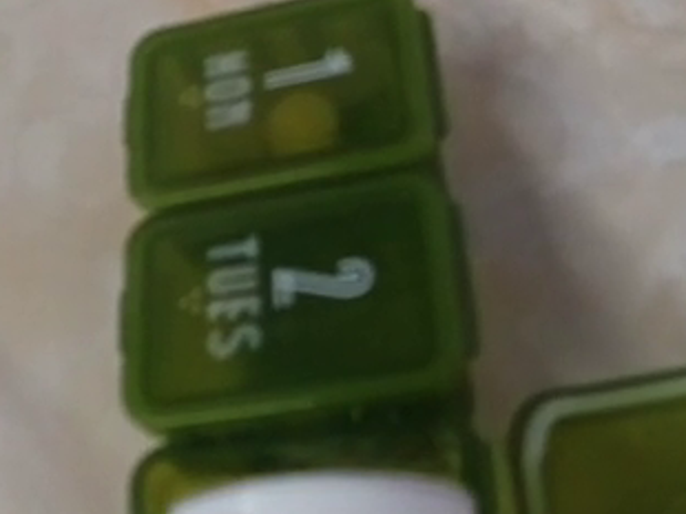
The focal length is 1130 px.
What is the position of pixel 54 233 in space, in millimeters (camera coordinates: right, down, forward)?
(-45, -3, 172)

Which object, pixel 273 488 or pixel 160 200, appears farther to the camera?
pixel 160 200

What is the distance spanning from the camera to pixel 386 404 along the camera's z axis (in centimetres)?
12.4

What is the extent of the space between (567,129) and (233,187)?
51 millimetres

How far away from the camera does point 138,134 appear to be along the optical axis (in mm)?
147

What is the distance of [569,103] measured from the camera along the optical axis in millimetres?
160

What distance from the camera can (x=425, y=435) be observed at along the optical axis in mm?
123

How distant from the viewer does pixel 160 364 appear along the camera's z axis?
0.131 metres

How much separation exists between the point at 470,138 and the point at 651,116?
0.086ft

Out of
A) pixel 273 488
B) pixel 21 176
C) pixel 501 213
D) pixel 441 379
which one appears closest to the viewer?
pixel 273 488

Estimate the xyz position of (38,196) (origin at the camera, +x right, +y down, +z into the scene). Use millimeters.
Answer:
(-48, -9, 176)

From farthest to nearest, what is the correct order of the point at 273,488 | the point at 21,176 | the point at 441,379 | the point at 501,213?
1. the point at 21,176
2. the point at 501,213
3. the point at 441,379
4. the point at 273,488

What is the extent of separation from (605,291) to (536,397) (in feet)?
0.098

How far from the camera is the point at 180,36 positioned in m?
0.152

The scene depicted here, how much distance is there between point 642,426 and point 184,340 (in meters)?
0.053

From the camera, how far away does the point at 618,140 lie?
156 millimetres

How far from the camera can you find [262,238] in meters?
0.134

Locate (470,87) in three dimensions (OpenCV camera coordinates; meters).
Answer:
(0.019, -0.025, 0.165)

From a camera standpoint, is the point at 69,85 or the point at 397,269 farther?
the point at 69,85

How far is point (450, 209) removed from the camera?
0.131 meters

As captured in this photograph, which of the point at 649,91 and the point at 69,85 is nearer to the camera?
the point at 649,91

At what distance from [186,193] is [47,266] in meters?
0.040

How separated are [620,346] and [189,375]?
5.5 centimetres
